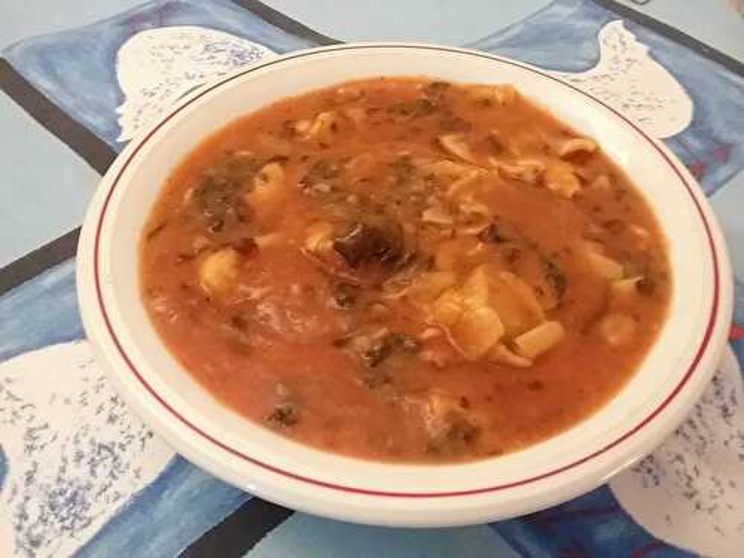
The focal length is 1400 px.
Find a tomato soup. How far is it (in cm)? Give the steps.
Location: (403, 270)
Edges: (140, 252), (667, 287)
Size in pixels = √((667 − 140)² + (287 − 252)²) = 528 px
Physical size ≈ 18.9 cm
Depth = focal length × physical size ÷ size in pixels = 1400 × 18.9 ÷ 528 = 50.1 cm
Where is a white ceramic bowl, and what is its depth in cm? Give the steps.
Location: (399, 481)
Edges: (78, 284), (725, 338)
Size in pixels = √((725 − 78)² + (338 − 284)²) = 649 px
Physical size ≈ 21.7 cm
Depth = focal length × physical size ÷ size in pixels = 1400 × 21.7 ÷ 649 = 46.8 cm
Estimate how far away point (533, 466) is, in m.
0.437
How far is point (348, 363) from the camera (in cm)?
47.4
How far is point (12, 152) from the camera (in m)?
0.629
